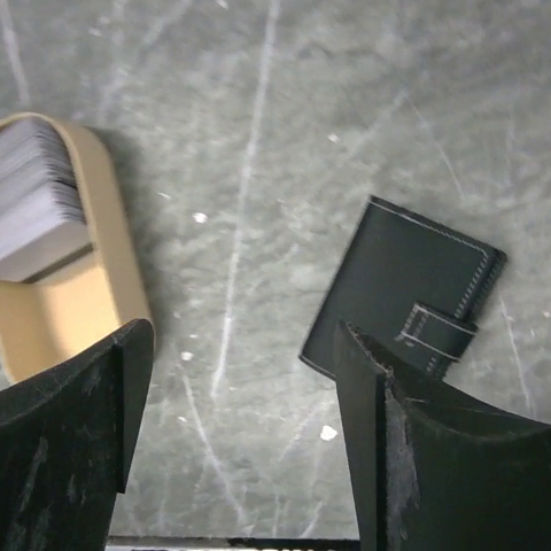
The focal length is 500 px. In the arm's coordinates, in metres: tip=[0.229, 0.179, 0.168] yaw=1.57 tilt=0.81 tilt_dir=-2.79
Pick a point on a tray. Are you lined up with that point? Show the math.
Tray: pixel (129, 266)
Spot straight below the gripper: (339, 278)
Gap right in the picture ≈ -0.136 m
Gap up in the picture ≈ 0.002 m
Picture right, in the arm's axes = (cos(yaw), sin(yaw)) = (cos(1.57), sin(1.57)) = (0.001, 1.000)
Picture up, in the arm's axes = (-sin(yaw), cos(yaw)) = (-1.000, 0.001)
Move = gap right × picture right + gap up × picture up = -0.136 × (0.001, 1.000) + 0.002 × (-1.000, 0.001) = (-0.002, -0.136) m
New position = tip + move = (0.229, 0.179) + (-0.002, -0.136) = (0.227, 0.043) m
Length of the move = √((-0.002)² + (-0.136)²) = 0.136 m
Lined up (within 0.02 m)? 0.136 ≥ 0.02, so no
